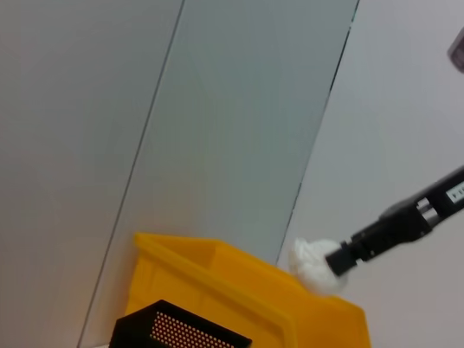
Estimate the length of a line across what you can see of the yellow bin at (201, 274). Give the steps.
Physical size ≈ 22.6 cm
Opposite edges: (135, 266), (366, 330)
Size in pixels = sqrt((366 - 135)^2 + (330 - 266)^2) = 240 px
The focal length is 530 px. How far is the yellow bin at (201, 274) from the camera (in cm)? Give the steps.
Distance = focal length * physical size / size in pixels = 530 * 22.6 / 240 = 49.9 cm
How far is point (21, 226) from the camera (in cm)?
42.3
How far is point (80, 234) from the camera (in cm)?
47.8
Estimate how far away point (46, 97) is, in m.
0.407
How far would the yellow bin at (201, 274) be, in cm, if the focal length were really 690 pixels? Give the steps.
Distance = focal length * physical size / size in pixels = 690 * 22.6 / 240 = 65.0 cm
